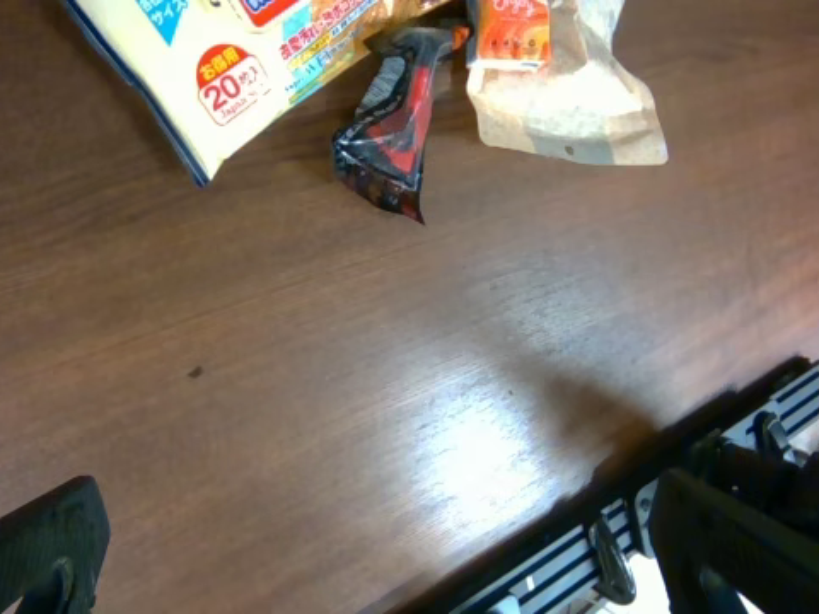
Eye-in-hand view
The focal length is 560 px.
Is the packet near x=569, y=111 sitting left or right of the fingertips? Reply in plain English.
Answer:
In this image, the packet near x=569, y=111 sits on the gripper's right.
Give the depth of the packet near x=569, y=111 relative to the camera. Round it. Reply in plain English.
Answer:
Seen from the camera, the packet near x=569, y=111 lies at a depth of 0.39m.
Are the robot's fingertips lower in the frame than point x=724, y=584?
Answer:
No.
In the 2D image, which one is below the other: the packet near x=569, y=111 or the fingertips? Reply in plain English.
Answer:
In the 2D image, the fingertips are below the packet near x=569, y=111.
